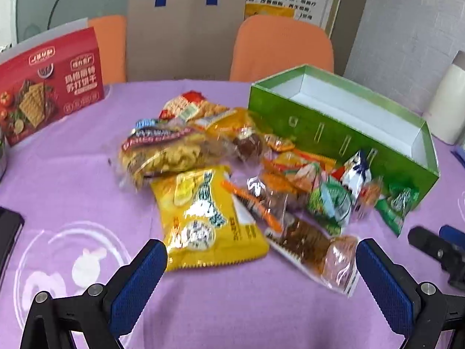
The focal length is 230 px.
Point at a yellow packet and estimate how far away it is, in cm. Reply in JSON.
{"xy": [208, 228], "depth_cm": 16.9}
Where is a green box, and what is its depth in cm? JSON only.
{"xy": [360, 117], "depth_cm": 43.0}
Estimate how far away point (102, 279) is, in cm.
14.2
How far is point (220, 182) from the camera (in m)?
0.199
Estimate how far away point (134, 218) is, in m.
0.194
